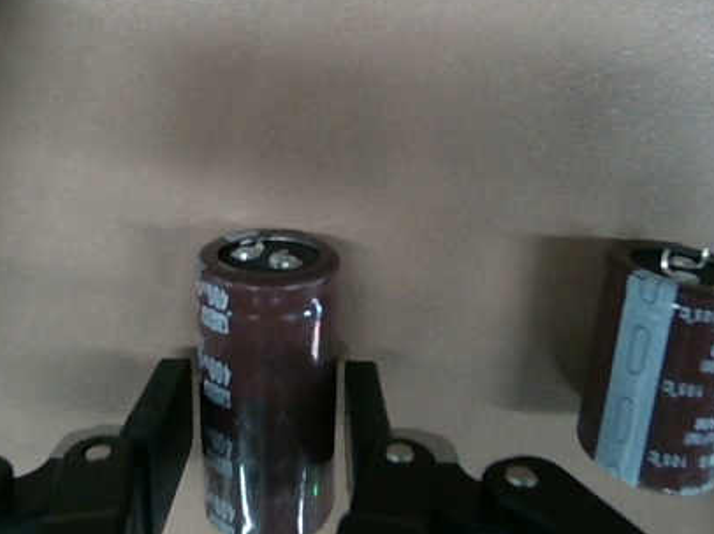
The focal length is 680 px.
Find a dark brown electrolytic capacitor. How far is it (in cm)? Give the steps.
Position in the image: (269, 385)
Edges: (201, 389), (335, 389)
Apparent span = 335 − 201 = 134 px
Real span ≈ 2.8 cm
Distance = focal length × real span ÷ apparent span = 680 × 2.8 ÷ 134 = 14.2 cm
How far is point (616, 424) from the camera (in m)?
0.14
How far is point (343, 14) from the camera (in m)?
0.14
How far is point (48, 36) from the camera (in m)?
0.14
